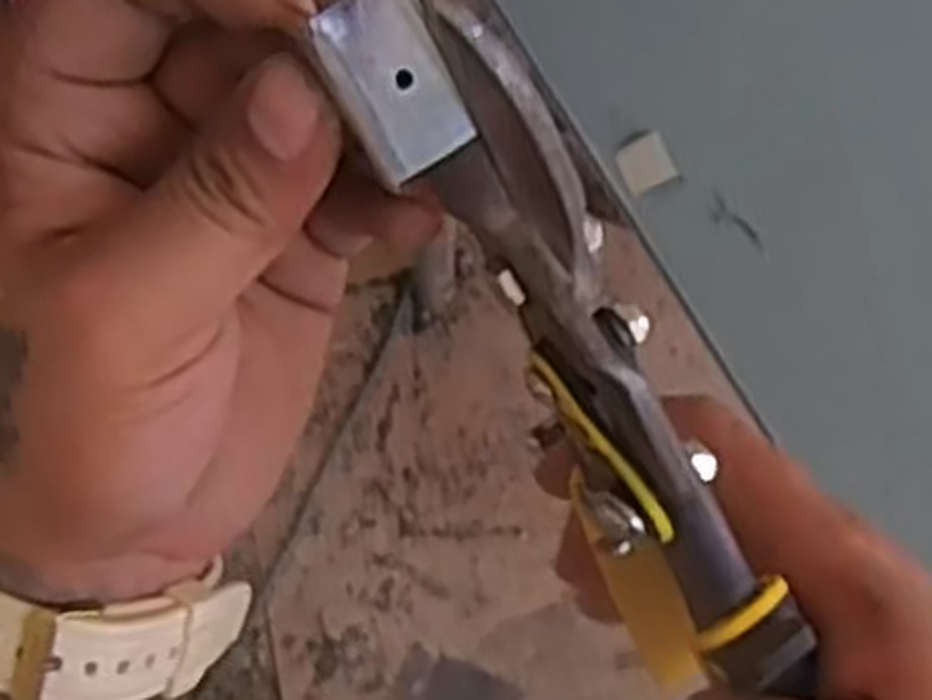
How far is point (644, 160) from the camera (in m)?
0.742
